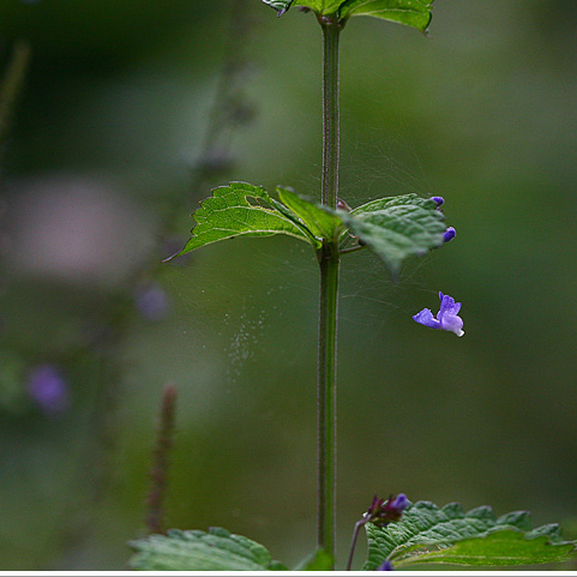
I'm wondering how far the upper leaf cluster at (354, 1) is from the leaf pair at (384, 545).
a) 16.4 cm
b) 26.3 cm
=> a
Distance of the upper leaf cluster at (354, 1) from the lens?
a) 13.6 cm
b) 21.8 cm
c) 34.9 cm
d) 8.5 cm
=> c
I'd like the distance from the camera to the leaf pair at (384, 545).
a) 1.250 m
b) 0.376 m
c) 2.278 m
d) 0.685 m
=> b
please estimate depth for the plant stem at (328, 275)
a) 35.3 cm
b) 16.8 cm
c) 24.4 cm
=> a
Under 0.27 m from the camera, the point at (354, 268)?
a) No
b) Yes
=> a
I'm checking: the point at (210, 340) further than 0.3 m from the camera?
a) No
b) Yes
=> b
